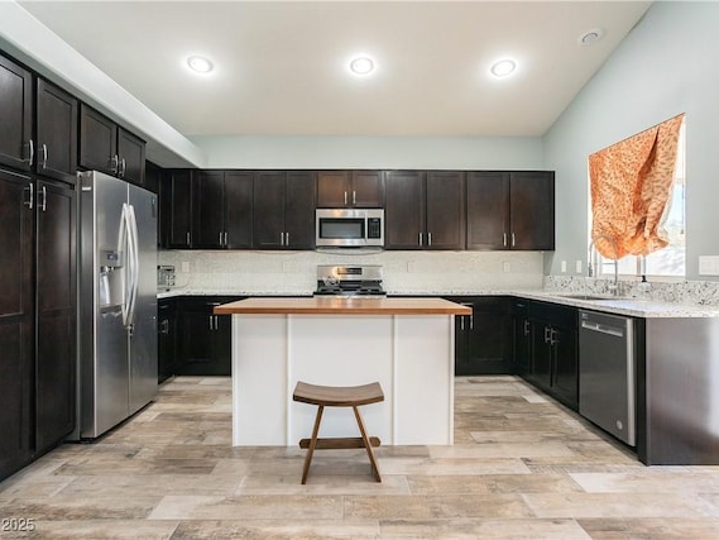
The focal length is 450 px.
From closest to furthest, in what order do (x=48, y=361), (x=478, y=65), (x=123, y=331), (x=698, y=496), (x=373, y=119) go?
(x=698, y=496), (x=48, y=361), (x=123, y=331), (x=478, y=65), (x=373, y=119)

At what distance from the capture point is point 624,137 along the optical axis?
143 inches

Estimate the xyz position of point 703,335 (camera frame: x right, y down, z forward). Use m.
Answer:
(1.96, 0.37, 2.51)

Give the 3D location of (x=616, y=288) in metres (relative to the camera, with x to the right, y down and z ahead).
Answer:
(2.14, 0.16, 3.69)

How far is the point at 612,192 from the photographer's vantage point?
3757 millimetres

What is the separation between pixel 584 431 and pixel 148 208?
3.66 m

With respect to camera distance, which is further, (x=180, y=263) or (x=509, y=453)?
(x=180, y=263)

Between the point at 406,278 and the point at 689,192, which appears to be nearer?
the point at 689,192

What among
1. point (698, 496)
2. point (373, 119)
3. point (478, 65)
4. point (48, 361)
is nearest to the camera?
point (698, 496)

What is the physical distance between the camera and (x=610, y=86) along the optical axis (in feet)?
12.5

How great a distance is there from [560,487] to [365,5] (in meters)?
3.37

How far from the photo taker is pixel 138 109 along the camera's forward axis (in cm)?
351

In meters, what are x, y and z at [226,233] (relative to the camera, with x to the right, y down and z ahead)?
(-1.45, -0.40, 4.93)

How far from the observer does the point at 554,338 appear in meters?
3.73

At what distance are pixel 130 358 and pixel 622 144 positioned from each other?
13.8 feet

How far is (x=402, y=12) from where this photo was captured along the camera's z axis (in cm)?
334

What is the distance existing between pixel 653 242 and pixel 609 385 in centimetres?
122

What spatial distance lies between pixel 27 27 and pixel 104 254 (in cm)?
131

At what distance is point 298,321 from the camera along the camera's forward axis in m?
2.83

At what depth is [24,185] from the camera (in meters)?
2.41

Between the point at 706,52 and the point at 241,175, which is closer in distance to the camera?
the point at 706,52

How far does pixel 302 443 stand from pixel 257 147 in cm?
358

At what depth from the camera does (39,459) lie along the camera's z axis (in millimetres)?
2679
